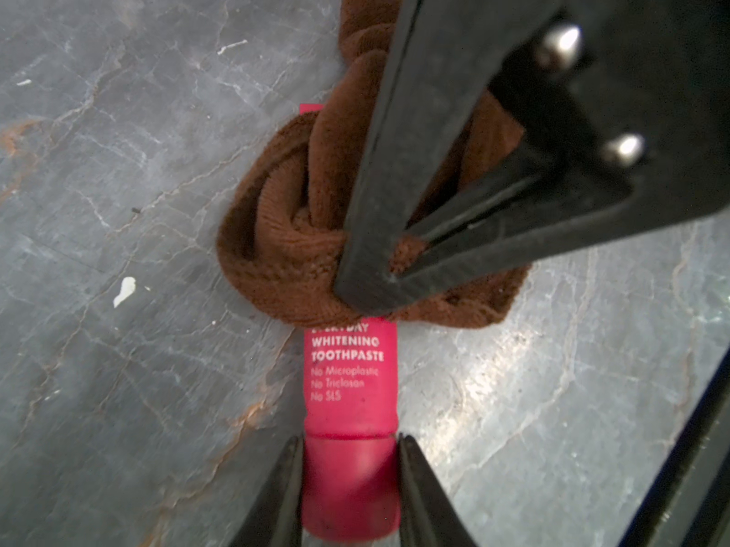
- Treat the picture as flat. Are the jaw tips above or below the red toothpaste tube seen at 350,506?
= Above
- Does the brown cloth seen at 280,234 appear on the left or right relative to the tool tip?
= left
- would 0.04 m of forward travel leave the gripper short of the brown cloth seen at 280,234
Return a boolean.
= False
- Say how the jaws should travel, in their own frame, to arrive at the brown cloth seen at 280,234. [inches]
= left by 0.7; up by 2.3; forward by 0.7
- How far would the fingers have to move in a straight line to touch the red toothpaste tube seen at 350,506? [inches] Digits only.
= 0.7
